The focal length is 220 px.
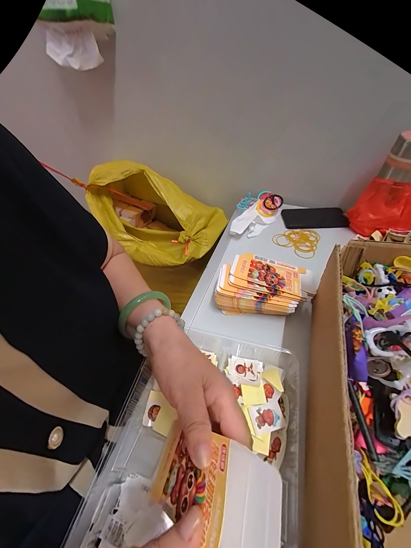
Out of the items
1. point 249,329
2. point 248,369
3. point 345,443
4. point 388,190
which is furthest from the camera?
point 388,190

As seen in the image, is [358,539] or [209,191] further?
[209,191]

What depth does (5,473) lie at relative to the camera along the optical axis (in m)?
0.158

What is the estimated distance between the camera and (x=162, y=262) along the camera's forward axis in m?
0.597

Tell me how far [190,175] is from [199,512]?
2.795ft

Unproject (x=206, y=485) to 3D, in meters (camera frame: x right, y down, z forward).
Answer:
(0.001, 0.160, 0.163)

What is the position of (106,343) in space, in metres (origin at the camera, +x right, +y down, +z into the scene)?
(-0.134, 0.094, 0.292)

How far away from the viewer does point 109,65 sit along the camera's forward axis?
0.545m

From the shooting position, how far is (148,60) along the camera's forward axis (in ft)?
1.656

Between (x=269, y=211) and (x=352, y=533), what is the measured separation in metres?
0.564

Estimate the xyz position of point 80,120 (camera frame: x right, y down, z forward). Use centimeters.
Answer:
(-39.9, -49.2, 68.9)

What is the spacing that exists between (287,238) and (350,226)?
158mm

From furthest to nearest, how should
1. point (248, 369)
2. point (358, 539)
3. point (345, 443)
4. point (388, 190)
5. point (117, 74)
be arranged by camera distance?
point (117, 74)
point (388, 190)
point (248, 369)
point (345, 443)
point (358, 539)

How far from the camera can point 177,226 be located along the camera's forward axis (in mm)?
866

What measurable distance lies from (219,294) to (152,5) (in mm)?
580

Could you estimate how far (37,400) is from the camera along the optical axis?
186mm

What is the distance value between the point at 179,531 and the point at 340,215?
63.0 cm

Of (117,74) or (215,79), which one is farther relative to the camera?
(117,74)

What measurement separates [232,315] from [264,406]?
153 mm

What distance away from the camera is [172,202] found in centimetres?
54.9

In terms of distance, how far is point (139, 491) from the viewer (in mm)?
249

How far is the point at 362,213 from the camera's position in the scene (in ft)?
1.589

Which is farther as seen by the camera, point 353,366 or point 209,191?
point 209,191
